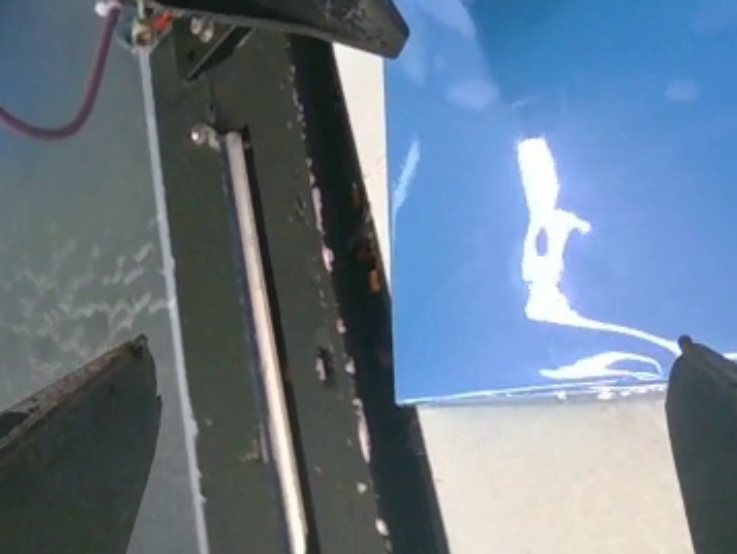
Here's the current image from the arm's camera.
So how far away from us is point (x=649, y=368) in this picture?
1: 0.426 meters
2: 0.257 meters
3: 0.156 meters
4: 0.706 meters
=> 2
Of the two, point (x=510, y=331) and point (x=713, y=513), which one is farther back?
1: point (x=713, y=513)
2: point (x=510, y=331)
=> 2
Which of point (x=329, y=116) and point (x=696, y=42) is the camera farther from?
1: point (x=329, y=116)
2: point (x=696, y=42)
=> 1
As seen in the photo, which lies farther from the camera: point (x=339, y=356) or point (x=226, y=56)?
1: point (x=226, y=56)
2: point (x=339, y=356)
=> 1
